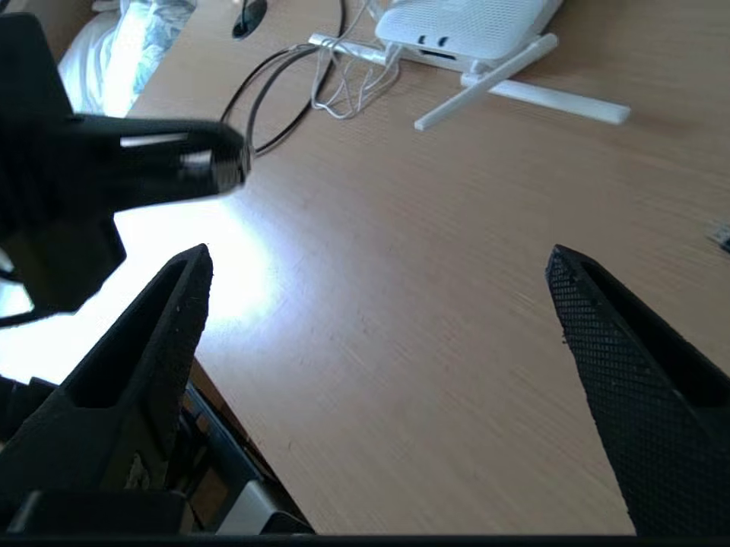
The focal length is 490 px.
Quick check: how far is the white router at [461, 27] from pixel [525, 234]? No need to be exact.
23 centimeters
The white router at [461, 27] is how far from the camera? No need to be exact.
50 centimeters
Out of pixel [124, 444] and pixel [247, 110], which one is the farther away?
pixel [247, 110]
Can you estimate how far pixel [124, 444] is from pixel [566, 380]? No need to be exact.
34 centimeters
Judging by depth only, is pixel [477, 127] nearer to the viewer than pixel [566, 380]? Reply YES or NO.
NO
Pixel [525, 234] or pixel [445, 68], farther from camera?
pixel [445, 68]
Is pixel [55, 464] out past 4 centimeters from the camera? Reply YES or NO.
YES
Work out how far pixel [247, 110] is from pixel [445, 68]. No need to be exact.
34 centimeters
